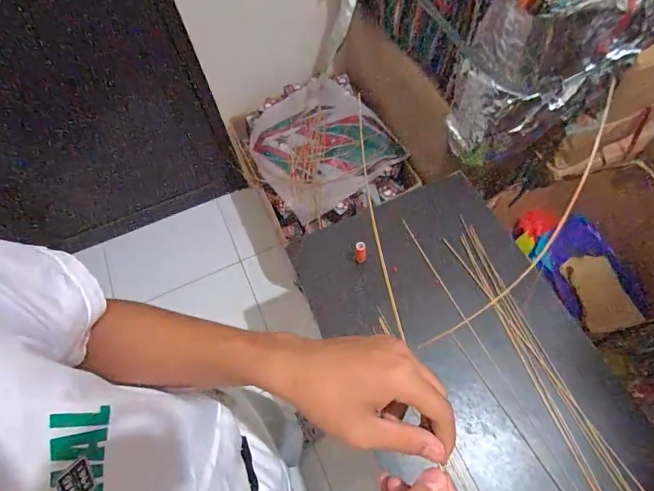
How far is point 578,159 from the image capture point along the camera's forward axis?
119.1 cm

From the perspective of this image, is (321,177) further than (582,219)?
No

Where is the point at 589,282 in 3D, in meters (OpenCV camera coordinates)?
(0.821, 0.115, 1.259)

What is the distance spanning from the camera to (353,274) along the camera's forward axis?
0.850m

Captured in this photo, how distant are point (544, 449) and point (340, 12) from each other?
1069 mm

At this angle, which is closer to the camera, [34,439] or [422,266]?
[34,439]

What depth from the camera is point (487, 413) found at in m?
0.632

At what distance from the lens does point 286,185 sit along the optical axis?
118.4 cm

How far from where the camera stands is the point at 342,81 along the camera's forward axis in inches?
51.46

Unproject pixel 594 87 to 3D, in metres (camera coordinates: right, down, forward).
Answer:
(0.529, -0.312, 0.796)

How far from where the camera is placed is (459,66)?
83.5cm

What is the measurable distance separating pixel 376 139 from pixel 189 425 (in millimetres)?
1002

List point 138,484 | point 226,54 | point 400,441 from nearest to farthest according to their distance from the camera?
point 138,484, point 400,441, point 226,54

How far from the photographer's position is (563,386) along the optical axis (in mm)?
654

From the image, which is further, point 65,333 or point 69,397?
point 65,333

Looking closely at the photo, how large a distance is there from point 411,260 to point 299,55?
3.544 ft

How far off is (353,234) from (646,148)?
1174 millimetres

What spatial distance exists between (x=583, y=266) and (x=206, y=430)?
130.8 cm

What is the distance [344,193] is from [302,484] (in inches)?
33.56

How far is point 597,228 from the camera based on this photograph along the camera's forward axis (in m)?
1.360

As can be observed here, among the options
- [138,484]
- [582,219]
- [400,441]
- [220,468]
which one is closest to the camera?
[138,484]

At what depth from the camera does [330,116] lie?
1272 mm

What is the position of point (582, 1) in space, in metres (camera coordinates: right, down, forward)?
(0.382, -0.363, 0.601)
